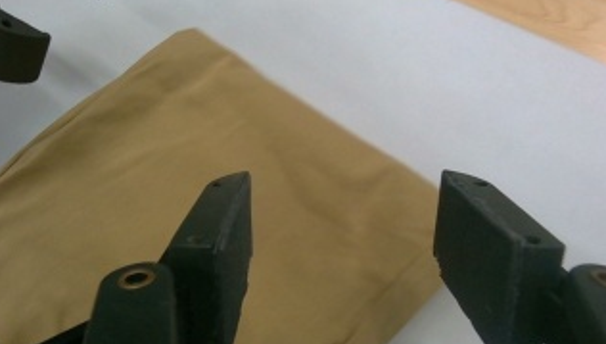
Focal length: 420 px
I'm trying to tell which is farther from the camera, the spot at [568, 185] or the spot at [146, 131].
=> spot at [146, 131]
If I'm looking through this camera, how far away is the spot at [303, 302]? Report lengths in centimeters.
=> 16.0
Please determine whether the spot at [405, 281] is closer to the camera than the spot at [422, 175]. (Y/N)
=> Y
